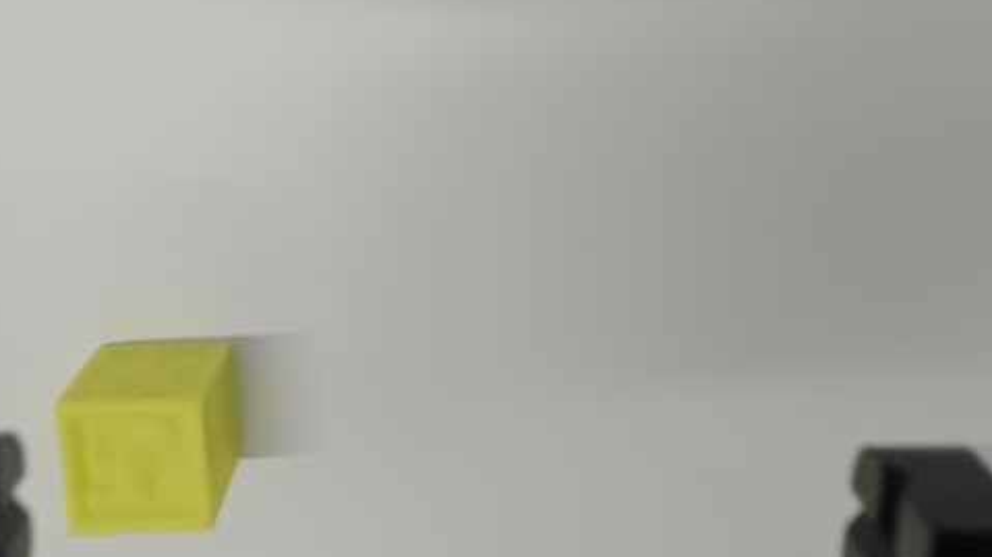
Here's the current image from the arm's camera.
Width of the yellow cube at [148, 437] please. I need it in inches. 2.8 in.
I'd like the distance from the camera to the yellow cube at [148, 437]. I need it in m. 0.392 m.
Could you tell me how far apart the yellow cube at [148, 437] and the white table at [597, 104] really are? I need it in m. 0.213 m.
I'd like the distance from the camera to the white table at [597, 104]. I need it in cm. 41.2 cm.
